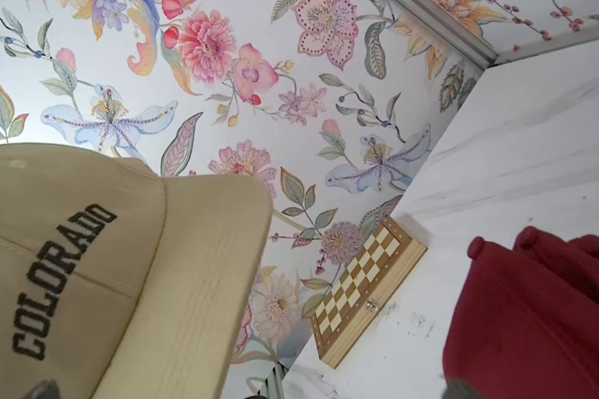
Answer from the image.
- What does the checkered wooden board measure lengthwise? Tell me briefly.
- Around 0.237 metres long.
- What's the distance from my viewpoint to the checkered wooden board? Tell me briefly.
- 0.643 metres.
